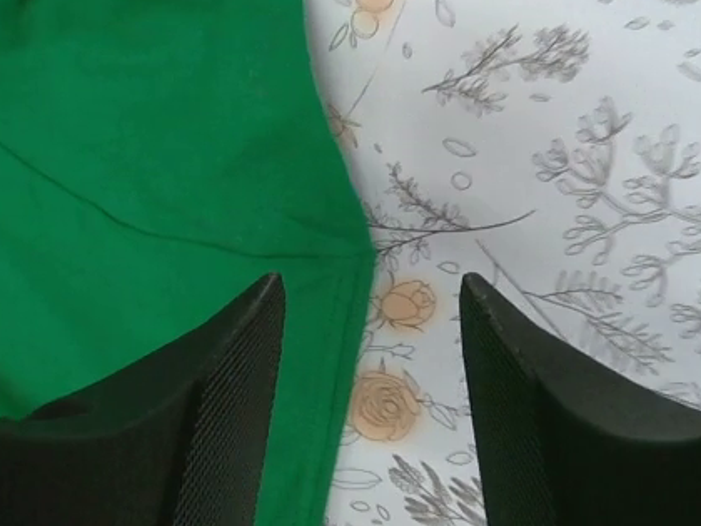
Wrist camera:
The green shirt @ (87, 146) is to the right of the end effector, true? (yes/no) no
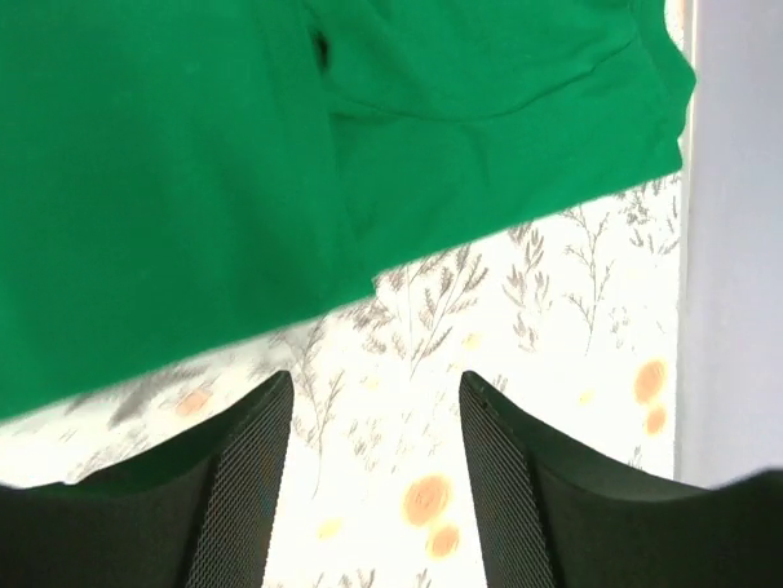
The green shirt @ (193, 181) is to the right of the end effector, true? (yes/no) no
